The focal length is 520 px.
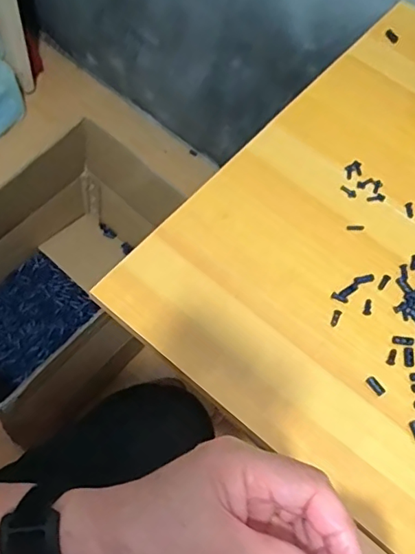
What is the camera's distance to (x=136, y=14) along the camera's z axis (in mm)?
1061

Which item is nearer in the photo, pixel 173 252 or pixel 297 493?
pixel 297 493

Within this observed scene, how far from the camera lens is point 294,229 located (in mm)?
570

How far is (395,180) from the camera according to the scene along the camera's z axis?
61.8 cm

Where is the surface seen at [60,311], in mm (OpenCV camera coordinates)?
(-284, 67, 976)

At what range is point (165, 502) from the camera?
23.9 cm

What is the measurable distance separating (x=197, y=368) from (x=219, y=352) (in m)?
0.03

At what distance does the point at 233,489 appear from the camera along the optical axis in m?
0.24

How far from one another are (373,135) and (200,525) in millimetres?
523

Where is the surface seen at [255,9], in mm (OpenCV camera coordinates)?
(69, -416, 896)

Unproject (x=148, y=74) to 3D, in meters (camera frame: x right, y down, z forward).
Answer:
(-0.130, -0.420, 1.146)

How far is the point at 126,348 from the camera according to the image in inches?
34.74

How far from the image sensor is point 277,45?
0.91 metres

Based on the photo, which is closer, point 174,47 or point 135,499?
point 135,499

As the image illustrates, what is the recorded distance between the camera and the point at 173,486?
244 millimetres

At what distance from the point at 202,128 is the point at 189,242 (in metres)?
0.67

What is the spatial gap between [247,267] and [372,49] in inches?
13.95

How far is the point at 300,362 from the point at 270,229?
0.15 metres

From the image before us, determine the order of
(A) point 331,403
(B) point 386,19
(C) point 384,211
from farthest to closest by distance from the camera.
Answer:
(B) point 386,19 > (C) point 384,211 > (A) point 331,403

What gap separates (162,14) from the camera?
3.242 ft

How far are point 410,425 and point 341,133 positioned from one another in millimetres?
331

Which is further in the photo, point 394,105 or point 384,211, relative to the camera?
point 394,105

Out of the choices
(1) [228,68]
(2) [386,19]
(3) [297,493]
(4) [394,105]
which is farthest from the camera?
(1) [228,68]
